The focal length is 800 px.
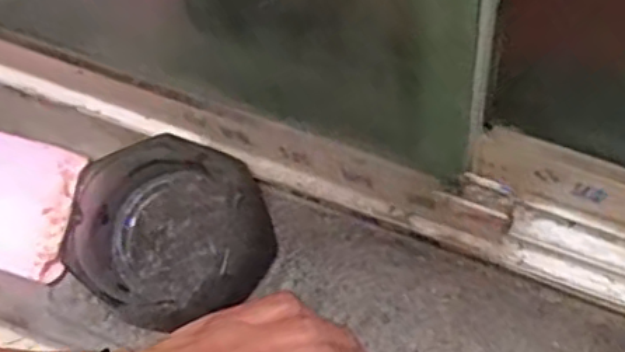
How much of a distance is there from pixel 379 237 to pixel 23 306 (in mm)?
224

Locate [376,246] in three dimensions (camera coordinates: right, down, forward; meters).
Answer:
(0.038, 0.042, 0.479)

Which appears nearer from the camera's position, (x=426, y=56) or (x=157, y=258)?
(x=426, y=56)

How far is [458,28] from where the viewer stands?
0.960ft

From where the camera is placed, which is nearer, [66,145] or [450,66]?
[450,66]

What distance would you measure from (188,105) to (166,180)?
5.2 centimetres

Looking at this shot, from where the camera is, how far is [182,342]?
0.45 m

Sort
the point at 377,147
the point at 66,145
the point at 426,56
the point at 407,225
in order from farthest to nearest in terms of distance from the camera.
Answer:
1. the point at 66,145
2. the point at 407,225
3. the point at 377,147
4. the point at 426,56

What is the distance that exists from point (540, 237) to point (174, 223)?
8.57 inches

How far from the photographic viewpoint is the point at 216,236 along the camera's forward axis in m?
0.49

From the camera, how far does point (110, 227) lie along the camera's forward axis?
491 millimetres

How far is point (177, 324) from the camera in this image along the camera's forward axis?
459mm

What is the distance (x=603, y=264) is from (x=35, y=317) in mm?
347

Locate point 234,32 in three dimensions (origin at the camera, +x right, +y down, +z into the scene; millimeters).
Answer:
(-36, -67, 396)

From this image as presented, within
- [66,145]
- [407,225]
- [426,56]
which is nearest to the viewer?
[426,56]

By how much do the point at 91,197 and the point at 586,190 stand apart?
0.927ft

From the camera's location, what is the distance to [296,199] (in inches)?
19.60

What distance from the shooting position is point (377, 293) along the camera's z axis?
469 mm

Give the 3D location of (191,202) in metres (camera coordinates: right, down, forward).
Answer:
(-0.072, 0.017, 0.498)

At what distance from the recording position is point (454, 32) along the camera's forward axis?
0.968 feet

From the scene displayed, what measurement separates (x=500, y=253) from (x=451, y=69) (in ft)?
0.59

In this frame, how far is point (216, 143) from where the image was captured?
0.51 m
